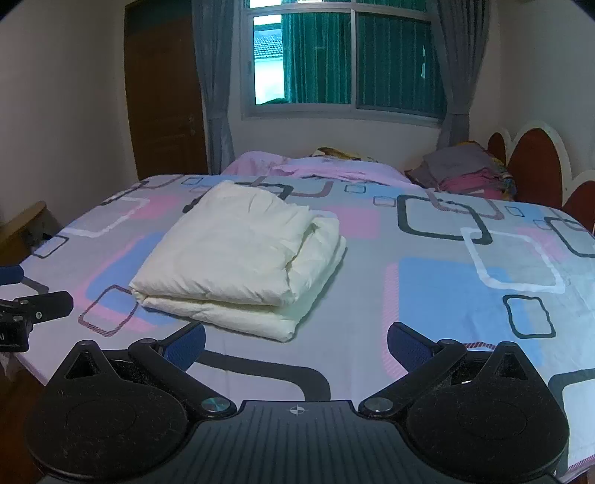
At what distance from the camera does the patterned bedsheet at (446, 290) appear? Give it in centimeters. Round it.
41cm, roughly.

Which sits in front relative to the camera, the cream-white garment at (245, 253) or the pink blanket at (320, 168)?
The cream-white garment is closest.

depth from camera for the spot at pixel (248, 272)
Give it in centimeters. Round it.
The spot at pixel (248, 272) sits about 32cm away.

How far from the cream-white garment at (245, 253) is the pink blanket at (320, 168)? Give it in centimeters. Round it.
Around 80cm.

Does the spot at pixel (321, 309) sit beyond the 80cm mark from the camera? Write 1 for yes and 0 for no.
0

